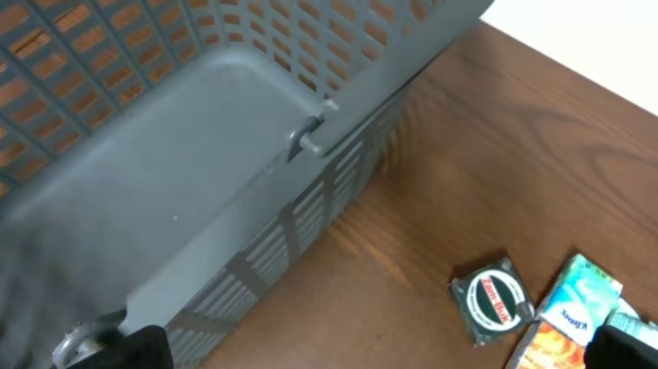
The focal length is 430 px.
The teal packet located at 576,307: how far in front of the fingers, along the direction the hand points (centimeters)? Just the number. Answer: 24.2
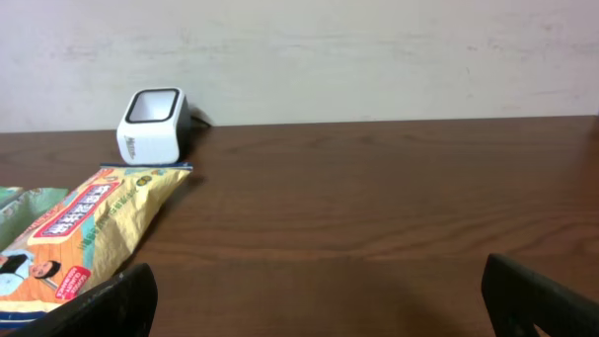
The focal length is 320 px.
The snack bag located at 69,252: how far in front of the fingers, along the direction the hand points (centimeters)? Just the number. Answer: 15.1
